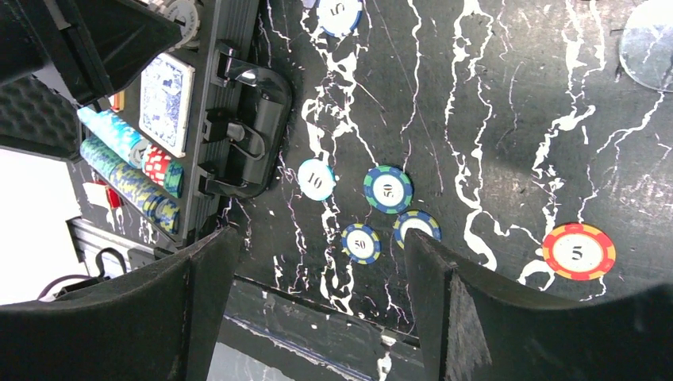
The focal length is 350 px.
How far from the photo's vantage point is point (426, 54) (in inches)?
9.60

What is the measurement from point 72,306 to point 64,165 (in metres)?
0.742

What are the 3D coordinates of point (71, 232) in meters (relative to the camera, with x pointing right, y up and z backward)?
(-0.548, -0.079, -0.701)

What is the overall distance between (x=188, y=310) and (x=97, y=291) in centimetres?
2.6

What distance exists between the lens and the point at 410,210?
0.283 m

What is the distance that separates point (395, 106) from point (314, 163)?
0.095m

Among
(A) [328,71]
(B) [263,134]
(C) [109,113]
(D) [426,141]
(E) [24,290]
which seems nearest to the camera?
(D) [426,141]

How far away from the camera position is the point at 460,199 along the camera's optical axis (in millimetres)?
260

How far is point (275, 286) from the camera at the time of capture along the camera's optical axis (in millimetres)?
405

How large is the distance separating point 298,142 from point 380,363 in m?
0.239

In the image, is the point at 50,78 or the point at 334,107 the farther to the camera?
the point at 334,107

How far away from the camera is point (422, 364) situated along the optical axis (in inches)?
12.78

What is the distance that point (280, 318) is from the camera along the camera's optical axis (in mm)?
422

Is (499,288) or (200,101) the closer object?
(499,288)

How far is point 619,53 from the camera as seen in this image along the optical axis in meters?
0.189

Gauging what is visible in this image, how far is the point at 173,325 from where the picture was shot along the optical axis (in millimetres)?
91

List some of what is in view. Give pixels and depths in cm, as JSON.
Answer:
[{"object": "red chip", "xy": [578, 251], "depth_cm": 22.5}]

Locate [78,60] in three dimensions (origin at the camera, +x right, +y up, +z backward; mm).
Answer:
(-145, 75, -191)
